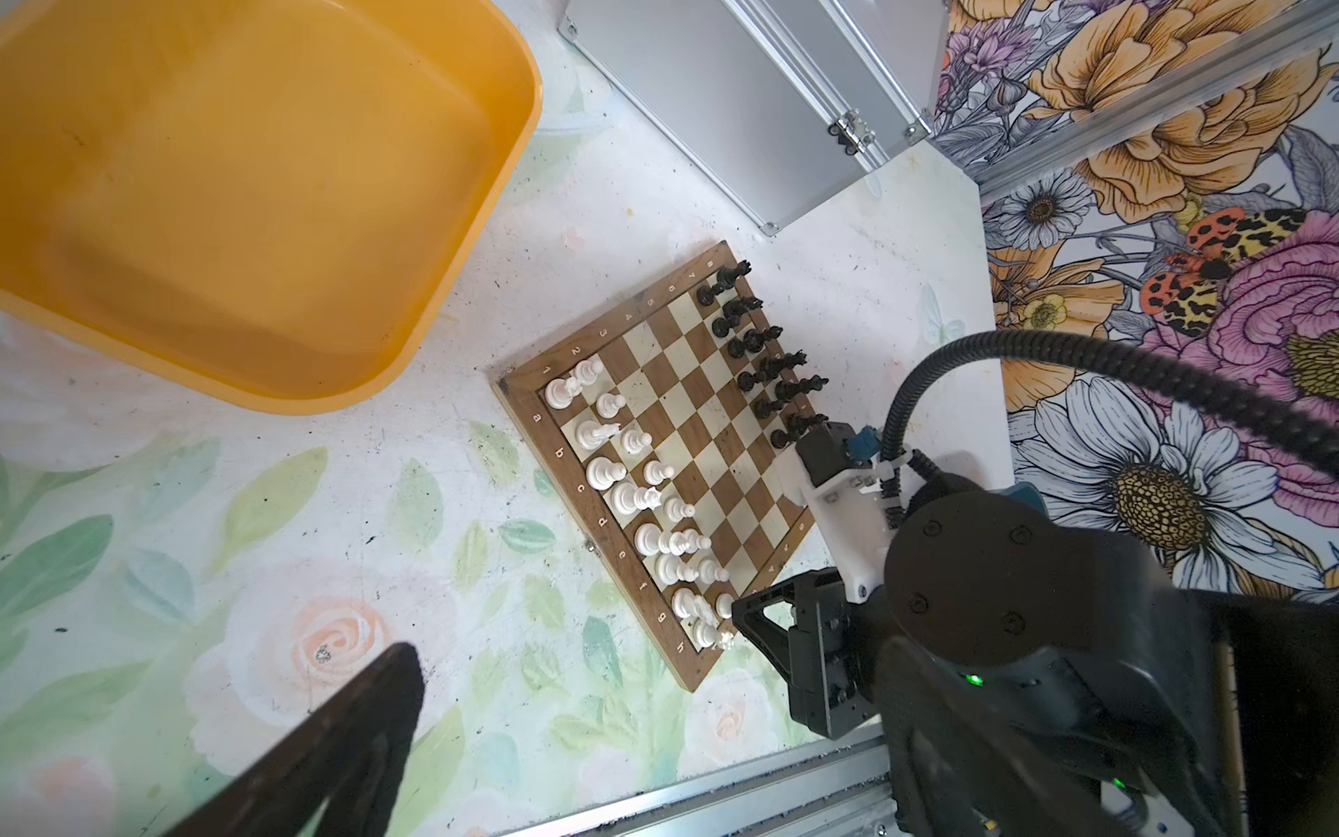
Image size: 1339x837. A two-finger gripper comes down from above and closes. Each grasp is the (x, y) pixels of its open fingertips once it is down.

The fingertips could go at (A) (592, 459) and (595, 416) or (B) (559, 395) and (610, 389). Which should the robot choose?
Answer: A

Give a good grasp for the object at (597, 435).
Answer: [[573, 425], [611, 444]]

